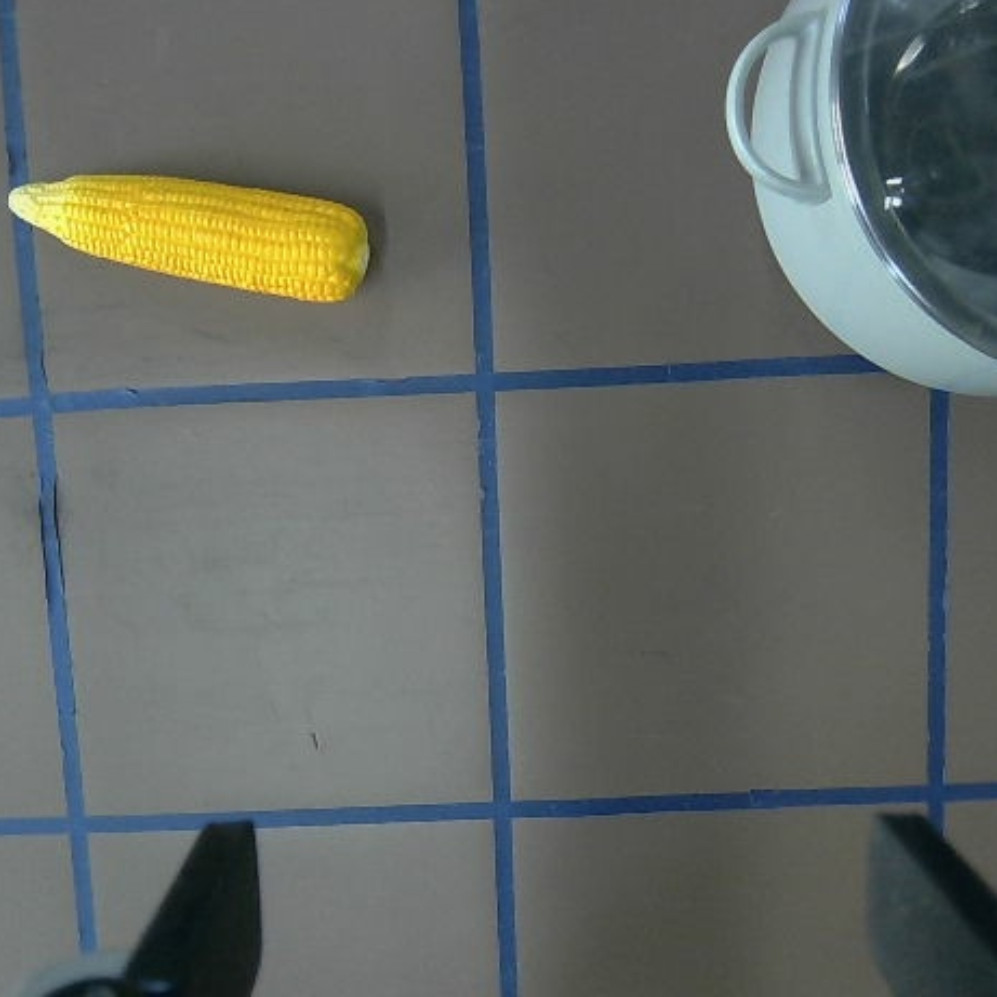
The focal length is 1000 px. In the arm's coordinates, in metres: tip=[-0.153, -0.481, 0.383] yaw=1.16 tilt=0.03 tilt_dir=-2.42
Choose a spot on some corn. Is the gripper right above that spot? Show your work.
Corn: pixel (267, 241)
Spot straight below the gripper: (519, 521)
Error right in the image: about -0.122 m
Error up in the image: about 0.143 m
Image right, in the arm's axes = (cos(yaw), sin(yaw)) = (cos(1.16), sin(1.16)) = (0.399, 0.917)
Image up, in the arm's axes = (-sin(yaw), cos(yaw)) = (-0.917, 0.399)
Move = error right * image right + error up * image up = -0.122 * (0.399, 0.917) + 0.143 * (-0.917, 0.399) = (-0.180, -0.055) m
Target = tip + move = (-0.153, -0.481) + (-0.180, -0.055) = (-0.333, -0.536) m
Distance to move = sqrt((-0.180)^2 + (-0.055)^2) = 0.188 m
Lined up (within 0.02 m)? 0.188 >= 0.02, so no
